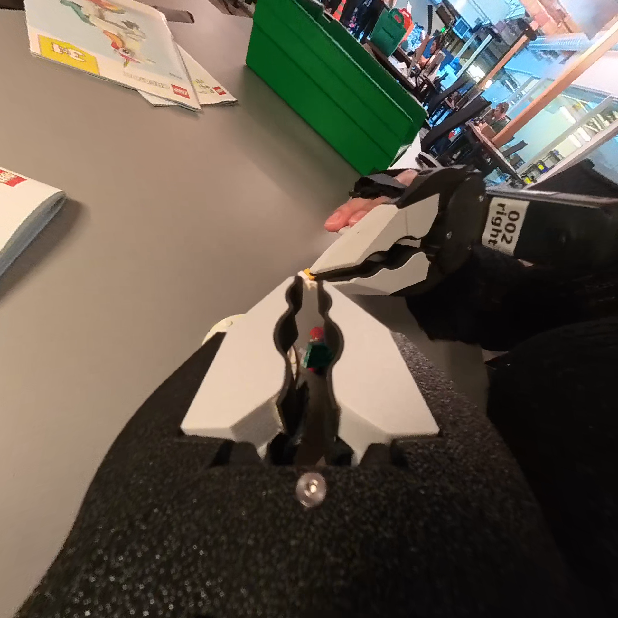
- distance camera to the spot at 57,273: 14cm
- distance from the green bin at 327,83 to the spot at 53,569: 50cm
- camera depth of the green bin at 327,83: 38cm
- the spot at 53,569 distance to camera: 4cm
- true distance the spot at 57,273 to the spot at 122,182: 9cm
- est. distance the spot at 4,566 to the spot at 284,313: 12cm
- line length the spot at 413,500 to the spot at 257,213: 25cm
- camera depth of the spot at 257,213: 25cm
